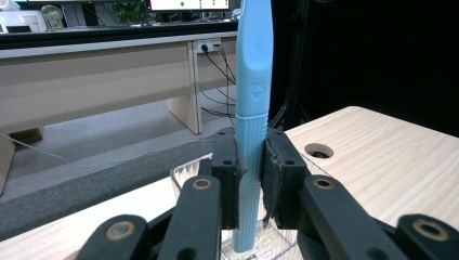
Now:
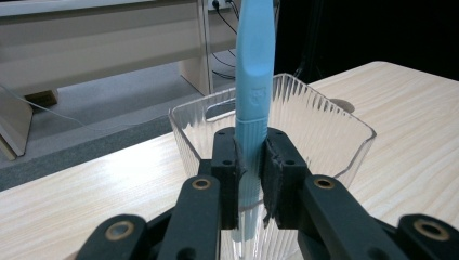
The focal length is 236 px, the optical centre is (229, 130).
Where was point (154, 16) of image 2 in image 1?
[146, 58]
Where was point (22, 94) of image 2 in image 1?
[7, 132]
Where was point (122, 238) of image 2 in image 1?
on the gripper
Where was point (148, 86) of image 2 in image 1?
[137, 122]
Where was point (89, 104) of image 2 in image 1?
[76, 140]
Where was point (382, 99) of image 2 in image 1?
[358, 143]
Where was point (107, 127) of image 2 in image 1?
[94, 164]
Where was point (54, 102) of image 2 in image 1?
[39, 138]
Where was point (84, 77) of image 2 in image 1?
[74, 115]
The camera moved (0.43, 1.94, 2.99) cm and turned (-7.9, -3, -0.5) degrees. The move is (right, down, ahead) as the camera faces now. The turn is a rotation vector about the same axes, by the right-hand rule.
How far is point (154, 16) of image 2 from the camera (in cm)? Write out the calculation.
In image 1: (146, 58)
Lens distortion: small
With the camera's turn undone = (146, 58) rotated by (7.9, 3, 0.5) degrees = (156, 22)
Disparity in y = 22 - 16 = 6 px, too small to triangulate
Depth ~ 126.9 cm
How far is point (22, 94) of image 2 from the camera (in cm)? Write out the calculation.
In image 1: (7, 132)
Lens distortion: small
With the camera's turn undone = (7, 132) rotated by (7.9, 3, 0.5) degrees = (28, 98)
Disparity in x = 28 - 22 = 6 px, too small to triangulate
Depth ~ 113.7 cm
